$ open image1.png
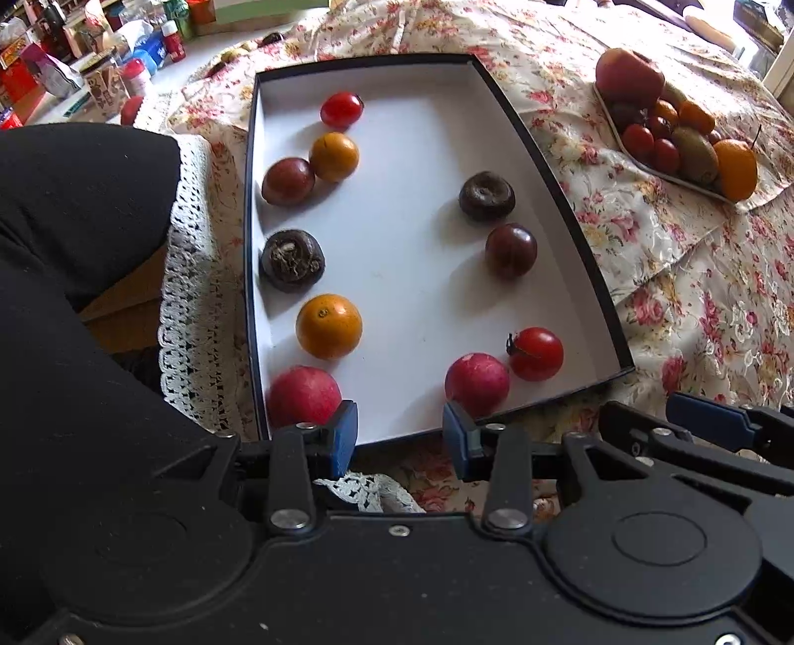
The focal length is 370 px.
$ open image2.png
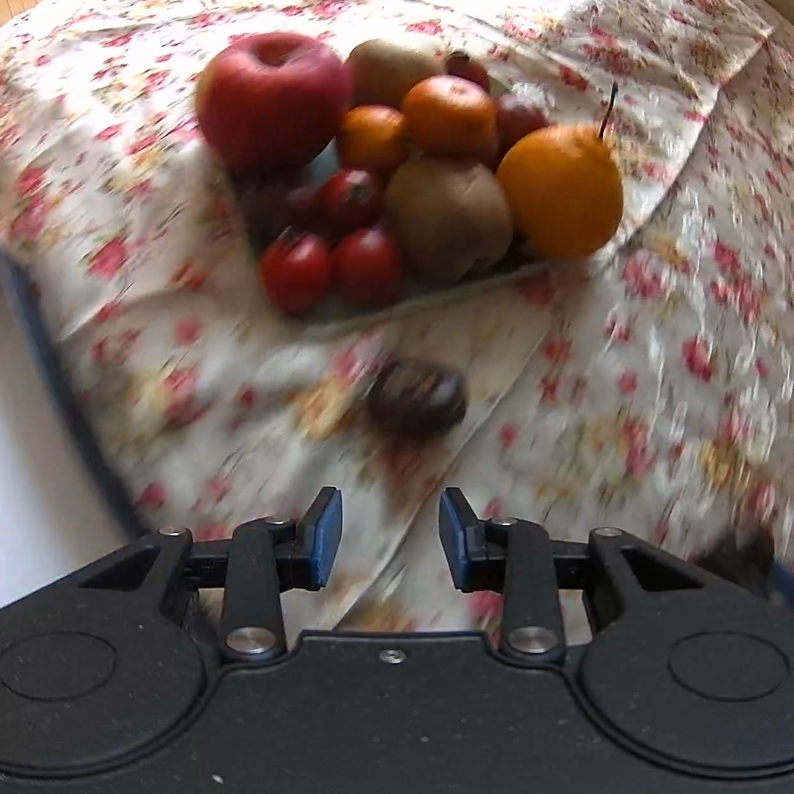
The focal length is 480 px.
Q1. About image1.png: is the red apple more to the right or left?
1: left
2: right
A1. 2: right

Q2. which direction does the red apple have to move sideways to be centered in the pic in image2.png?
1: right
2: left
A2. 1: right

